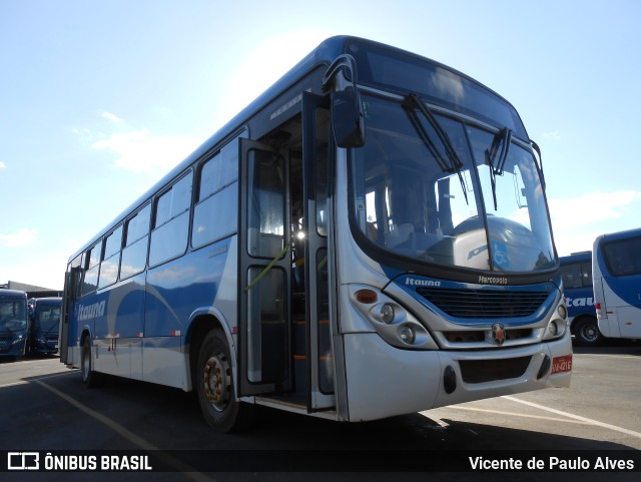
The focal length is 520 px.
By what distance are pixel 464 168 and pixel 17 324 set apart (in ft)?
78.6

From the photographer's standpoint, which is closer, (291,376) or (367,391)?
(367,391)

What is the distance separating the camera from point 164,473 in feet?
14.4

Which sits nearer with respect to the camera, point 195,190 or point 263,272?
point 263,272

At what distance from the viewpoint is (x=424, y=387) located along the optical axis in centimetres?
375

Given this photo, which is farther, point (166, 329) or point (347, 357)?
point (166, 329)

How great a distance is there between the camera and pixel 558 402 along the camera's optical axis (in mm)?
7070

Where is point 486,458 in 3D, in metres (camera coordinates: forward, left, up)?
(4.37, -1.40, -1.84)

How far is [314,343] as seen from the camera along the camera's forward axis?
4105mm

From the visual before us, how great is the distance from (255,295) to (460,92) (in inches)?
110

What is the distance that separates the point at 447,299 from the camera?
407 centimetres

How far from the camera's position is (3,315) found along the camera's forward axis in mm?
22734

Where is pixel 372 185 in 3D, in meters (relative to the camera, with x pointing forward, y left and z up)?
(4.18, -0.42, 0.45)

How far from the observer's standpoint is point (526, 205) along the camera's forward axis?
5109mm

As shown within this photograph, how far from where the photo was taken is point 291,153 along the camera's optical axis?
554 centimetres

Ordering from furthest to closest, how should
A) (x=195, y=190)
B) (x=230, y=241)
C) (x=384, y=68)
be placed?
(x=195, y=190), (x=230, y=241), (x=384, y=68)

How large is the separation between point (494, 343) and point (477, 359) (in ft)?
0.86

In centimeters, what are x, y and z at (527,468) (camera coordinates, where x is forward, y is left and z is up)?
(411, -164, -181)

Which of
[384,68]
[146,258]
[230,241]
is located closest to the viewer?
[384,68]

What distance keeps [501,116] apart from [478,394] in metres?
2.84

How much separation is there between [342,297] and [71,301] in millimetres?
12024

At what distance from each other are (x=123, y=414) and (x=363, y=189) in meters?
5.55

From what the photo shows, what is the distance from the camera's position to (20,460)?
5102mm
